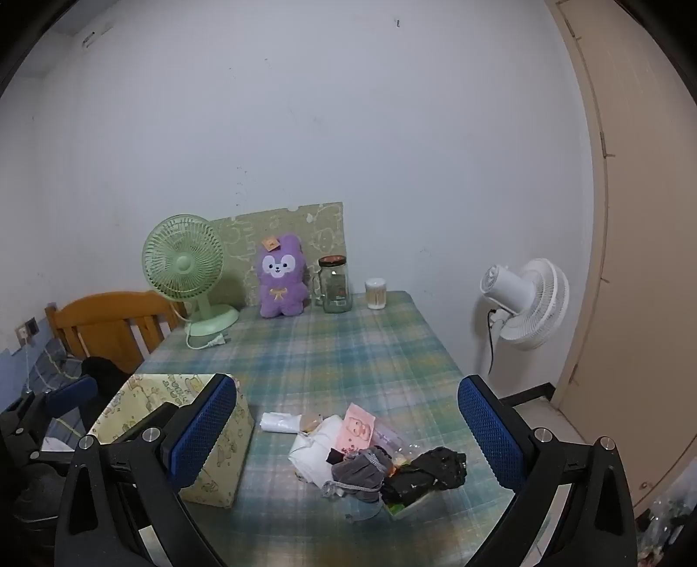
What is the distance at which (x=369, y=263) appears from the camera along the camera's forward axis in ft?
2.591

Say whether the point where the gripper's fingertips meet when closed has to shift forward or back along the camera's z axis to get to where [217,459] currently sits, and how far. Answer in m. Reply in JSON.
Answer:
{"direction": "forward", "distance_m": 0.096}

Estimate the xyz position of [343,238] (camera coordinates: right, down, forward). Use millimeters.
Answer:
(-8, -179, 758)

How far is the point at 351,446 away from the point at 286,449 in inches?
4.10

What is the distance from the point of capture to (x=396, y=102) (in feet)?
2.011

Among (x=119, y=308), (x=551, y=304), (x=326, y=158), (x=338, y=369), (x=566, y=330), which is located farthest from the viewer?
(x=566, y=330)

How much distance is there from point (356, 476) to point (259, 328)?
1.671 feet

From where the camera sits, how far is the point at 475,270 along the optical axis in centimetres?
82.1

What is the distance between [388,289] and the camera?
825 millimetres

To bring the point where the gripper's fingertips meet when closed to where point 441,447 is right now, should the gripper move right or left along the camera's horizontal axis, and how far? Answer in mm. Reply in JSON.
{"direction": "right", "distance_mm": 104}

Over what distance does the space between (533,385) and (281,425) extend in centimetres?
130.0

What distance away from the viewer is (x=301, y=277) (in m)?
0.726

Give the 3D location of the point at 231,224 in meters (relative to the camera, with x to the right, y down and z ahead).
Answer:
(-0.336, -0.224, 0.715)

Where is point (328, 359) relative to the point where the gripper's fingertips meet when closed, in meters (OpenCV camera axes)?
(-0.037, 0.077, 0.388)

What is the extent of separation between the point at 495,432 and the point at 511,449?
1.1 cm

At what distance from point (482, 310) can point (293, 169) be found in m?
0.779

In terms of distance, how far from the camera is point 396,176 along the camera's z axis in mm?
700

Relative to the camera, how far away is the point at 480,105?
24.08 inches

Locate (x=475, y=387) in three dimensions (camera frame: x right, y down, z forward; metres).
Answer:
(0.052, 0.035, 0.095)

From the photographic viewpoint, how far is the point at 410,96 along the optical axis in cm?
60.5

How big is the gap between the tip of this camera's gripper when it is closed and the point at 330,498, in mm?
222

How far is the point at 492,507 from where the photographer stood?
0.644 ft

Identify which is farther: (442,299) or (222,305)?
(442,299)

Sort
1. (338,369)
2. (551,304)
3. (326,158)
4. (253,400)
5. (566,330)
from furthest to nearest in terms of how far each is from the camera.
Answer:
(566,330)
(326,158)
(551,304)
(338,369)
(253,400)

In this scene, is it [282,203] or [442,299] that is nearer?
[282,203]

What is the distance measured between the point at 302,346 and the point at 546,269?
2.297 ft

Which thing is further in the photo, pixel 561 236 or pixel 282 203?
pixel 561 236
